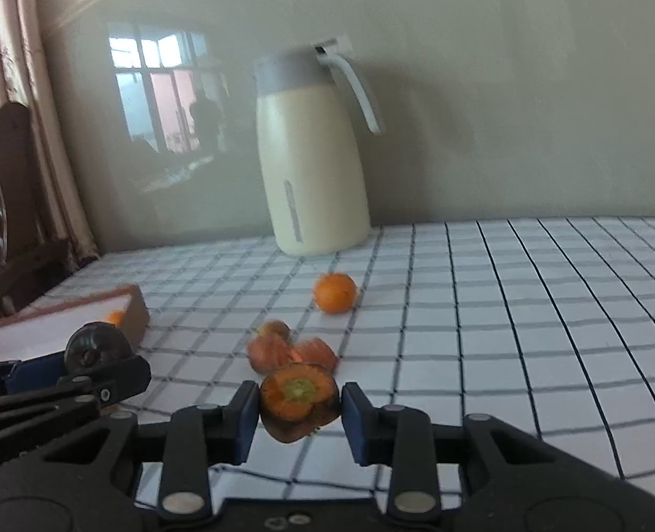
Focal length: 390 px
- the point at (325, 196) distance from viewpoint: 19 inches
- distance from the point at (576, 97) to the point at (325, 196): 16 inches
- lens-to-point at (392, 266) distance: 18 inches
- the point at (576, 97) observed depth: 18 inches
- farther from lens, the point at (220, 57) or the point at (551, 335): the point at (220, 57)
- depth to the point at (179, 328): 15 inches
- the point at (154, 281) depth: 21 inches
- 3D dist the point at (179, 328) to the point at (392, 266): 10 inches
